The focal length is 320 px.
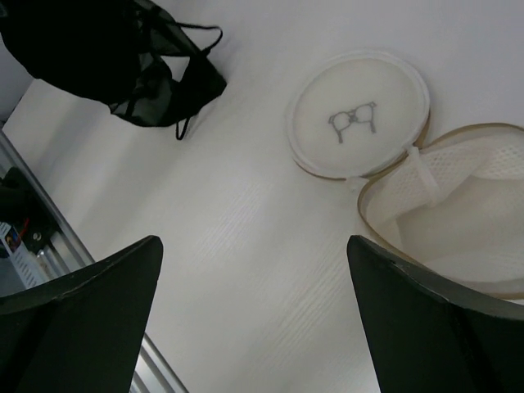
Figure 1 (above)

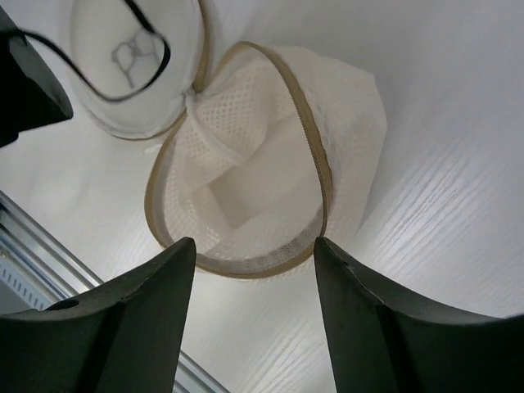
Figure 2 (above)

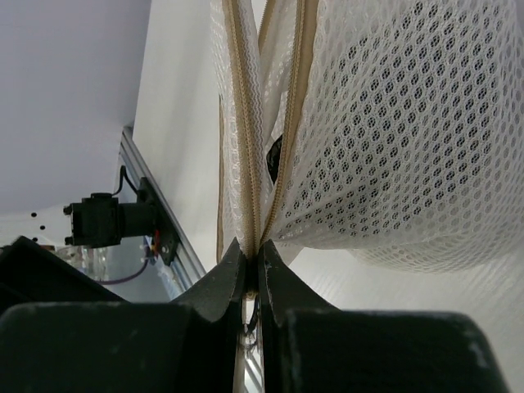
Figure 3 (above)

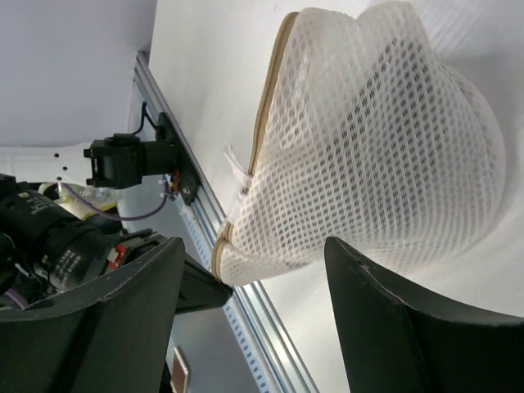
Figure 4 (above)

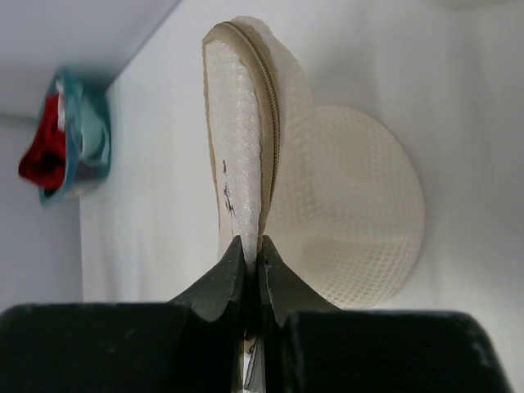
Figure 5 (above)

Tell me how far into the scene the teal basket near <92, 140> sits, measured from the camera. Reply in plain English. The camera is 61 cm from the teal basket near <92, 140>.
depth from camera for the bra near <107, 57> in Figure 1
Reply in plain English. 37 cm from the camera.
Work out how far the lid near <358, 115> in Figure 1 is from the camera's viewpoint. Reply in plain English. It's about 37 cm away.
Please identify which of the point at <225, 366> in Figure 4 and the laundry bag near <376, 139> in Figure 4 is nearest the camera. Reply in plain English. That's the laundry bag near <376, 139> in Figure 4.
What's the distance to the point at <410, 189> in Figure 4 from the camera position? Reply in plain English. 17 cm, roughly.
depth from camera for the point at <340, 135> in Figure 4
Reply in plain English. That's 16 cm.
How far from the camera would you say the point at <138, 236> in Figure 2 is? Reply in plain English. 34 cm from the camera.
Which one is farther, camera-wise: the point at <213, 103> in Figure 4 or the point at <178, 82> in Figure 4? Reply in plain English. My answer is the point at <178, 82> in Figure 4.
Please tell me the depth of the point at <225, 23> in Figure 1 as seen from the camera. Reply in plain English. Roughly 49 cm from the viewpoint.
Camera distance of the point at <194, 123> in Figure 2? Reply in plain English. About 24 cm.
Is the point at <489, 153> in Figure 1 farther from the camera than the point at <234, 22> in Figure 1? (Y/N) N
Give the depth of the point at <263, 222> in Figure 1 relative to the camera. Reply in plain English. I'd estimate 39 cm.
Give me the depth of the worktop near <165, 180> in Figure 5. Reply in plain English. Somewhere near 45 cm.
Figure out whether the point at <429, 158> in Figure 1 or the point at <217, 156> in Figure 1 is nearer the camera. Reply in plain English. That's the point at <429, 158> in Figure 1.
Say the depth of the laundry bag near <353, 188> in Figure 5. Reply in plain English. Estimated at 20 cm.
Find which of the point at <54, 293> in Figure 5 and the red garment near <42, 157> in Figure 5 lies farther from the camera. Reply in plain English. The point at <54, 293> in Figure 5 is the farther one.
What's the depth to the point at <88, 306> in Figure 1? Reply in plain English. It's 8 cm away.
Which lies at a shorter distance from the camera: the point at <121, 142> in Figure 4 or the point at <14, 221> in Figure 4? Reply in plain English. Looks like the point at <14, 221> in Figure 4.
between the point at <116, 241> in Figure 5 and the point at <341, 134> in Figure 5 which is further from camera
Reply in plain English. That's the point at <116, 241> in Figure 5.
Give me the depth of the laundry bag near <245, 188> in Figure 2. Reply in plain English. I'd estimate 28 cm.
